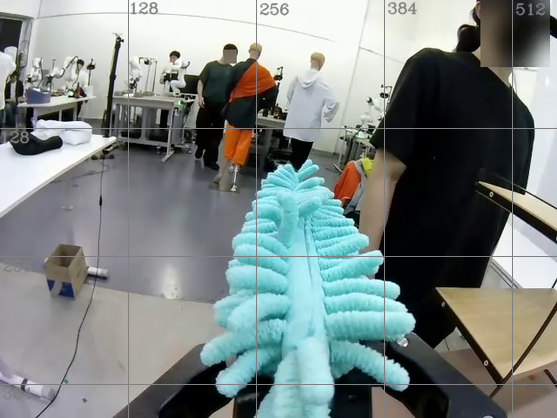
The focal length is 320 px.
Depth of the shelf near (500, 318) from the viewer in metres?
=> 0.39 metres
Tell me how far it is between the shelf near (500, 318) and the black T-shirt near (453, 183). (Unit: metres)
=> 0.29 metres
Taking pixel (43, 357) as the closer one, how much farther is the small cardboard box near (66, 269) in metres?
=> 0.30 metres
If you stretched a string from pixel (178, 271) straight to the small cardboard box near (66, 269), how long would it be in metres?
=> 0.77 metres
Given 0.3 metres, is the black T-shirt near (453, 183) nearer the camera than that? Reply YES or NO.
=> NO
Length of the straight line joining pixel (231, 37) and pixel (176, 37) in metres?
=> 0.97 metres
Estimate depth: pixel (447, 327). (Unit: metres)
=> 0.71 metres
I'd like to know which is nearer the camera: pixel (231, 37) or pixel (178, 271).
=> Pixel (178, 271)
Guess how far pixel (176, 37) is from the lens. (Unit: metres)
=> 4.61 metres
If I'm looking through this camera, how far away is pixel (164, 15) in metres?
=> 4.40 metres
